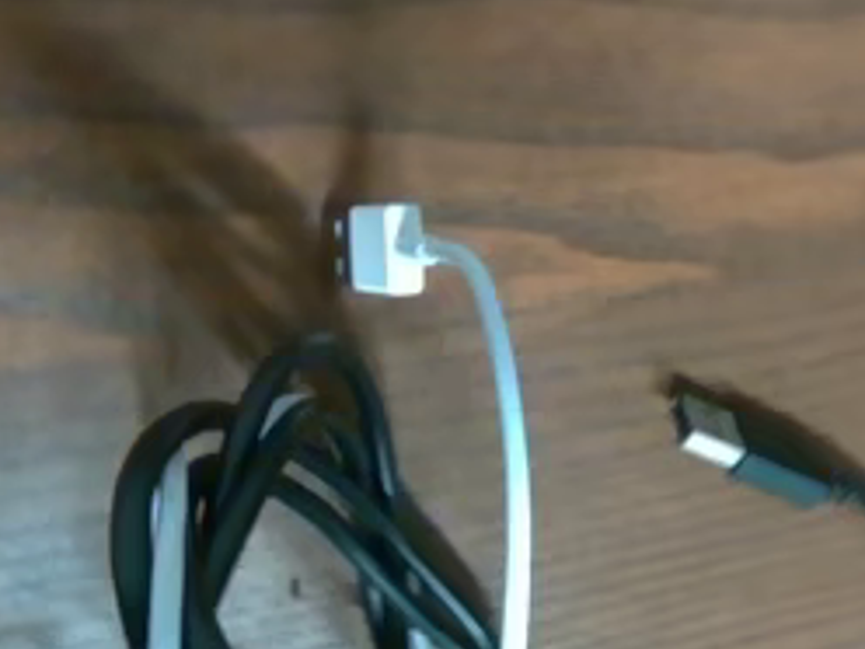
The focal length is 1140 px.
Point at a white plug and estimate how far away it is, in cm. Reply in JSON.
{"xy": [381, 232], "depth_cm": 17.6}
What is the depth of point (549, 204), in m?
0.207
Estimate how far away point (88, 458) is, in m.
0.189
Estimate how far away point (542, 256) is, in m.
0.209
